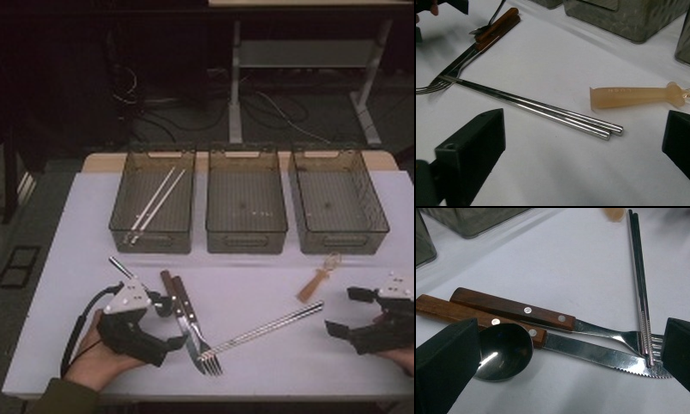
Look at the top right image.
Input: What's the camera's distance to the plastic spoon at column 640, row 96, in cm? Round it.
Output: About 16 cm.
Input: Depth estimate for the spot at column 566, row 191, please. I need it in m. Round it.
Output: About 0.13 m.
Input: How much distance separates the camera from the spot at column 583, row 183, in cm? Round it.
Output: About 13 cm.
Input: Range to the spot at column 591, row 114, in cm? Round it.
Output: About 17 cm.
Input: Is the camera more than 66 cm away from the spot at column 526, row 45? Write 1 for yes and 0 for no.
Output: 0
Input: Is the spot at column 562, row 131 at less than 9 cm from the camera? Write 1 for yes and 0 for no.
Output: 0
